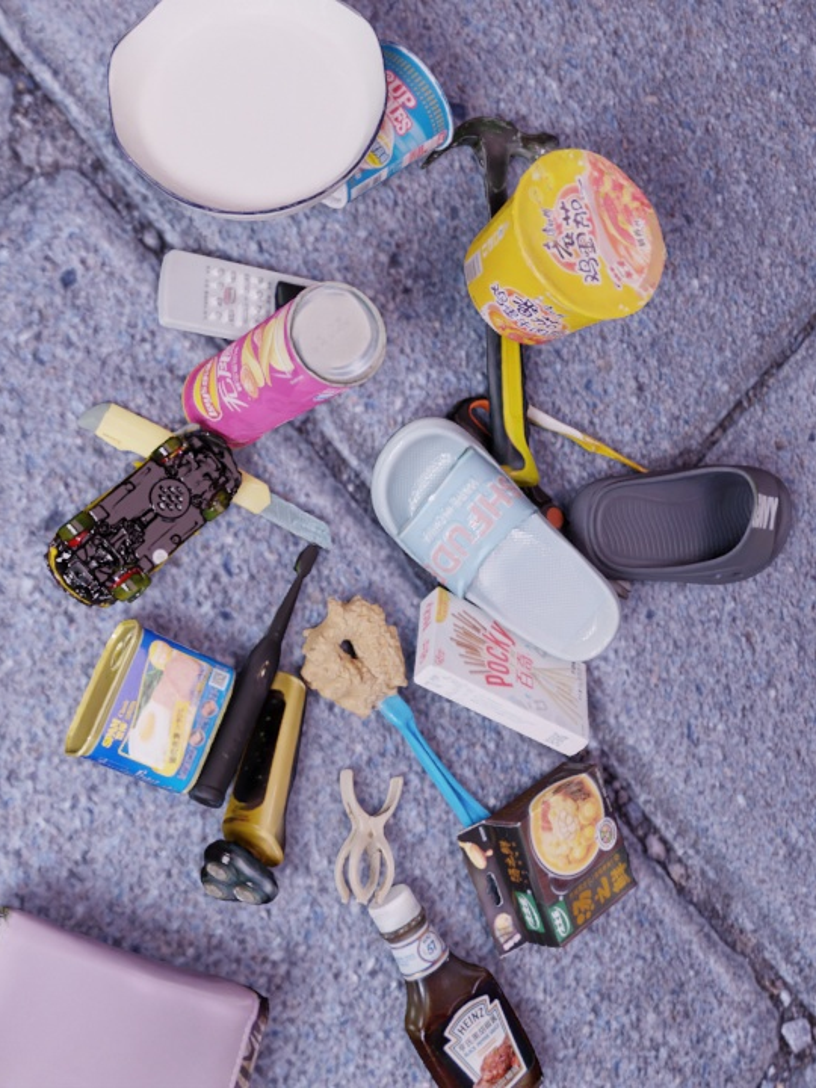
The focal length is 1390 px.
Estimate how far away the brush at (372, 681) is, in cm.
108.4
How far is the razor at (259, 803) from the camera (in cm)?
100.5
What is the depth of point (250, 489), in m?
1.02
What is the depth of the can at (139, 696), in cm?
97.0
